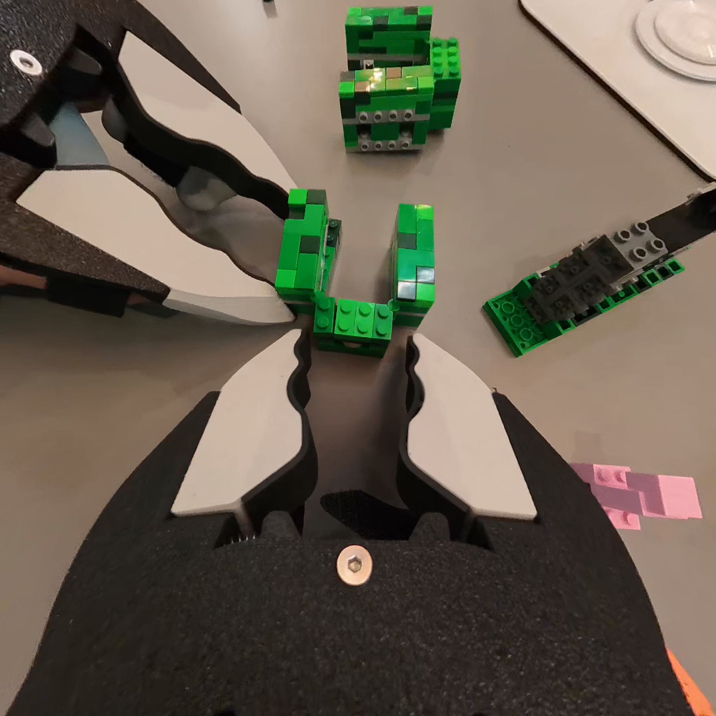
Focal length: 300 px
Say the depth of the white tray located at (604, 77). It's roughly 207 millimetres from the lens.
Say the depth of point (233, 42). It's roughly 205 millimetres from the lens.
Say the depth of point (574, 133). It's roughly 197 millimetres from the lens.
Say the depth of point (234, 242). It's roughly 164 millimetres from the lens.
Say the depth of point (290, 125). It's roughly 188 millimetres from the lens.
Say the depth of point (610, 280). It's roughly 110 millimetres from the lens.
